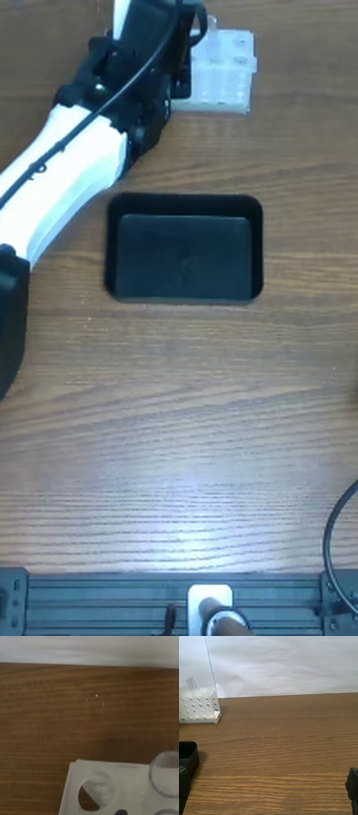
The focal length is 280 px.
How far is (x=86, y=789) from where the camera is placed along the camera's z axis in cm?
14.3

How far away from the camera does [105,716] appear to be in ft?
0.873

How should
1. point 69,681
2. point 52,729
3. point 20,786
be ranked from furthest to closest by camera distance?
point 69,681 > point 52,729 > point 20,786

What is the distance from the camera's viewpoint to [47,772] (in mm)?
251

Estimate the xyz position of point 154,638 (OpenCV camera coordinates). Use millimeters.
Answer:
(59, -80, 251)

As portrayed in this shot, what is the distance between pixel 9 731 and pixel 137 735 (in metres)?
0.117

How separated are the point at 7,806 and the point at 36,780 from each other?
0.094ft

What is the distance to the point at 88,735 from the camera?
10.25 inches

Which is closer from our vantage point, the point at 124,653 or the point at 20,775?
the point at 20,775

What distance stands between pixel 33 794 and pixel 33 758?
3.2 centimetres

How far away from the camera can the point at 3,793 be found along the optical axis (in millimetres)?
250

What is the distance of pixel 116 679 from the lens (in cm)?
28.4

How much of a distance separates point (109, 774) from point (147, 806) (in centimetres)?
2.4

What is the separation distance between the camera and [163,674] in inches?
10.84

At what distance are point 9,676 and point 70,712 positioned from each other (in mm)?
83

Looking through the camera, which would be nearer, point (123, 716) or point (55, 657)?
point (123, 716)

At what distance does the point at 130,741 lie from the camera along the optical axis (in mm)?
247

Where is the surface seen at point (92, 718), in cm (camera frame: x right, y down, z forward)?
(0.4, -0.7, 26.8)

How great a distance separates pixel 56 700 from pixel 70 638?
61mm

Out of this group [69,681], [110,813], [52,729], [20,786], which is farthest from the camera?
[69,681]

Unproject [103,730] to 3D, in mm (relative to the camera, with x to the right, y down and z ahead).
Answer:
(14, 4, 259)

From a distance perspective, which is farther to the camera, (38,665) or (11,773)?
(38,665)

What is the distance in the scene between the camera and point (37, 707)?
28.7cm
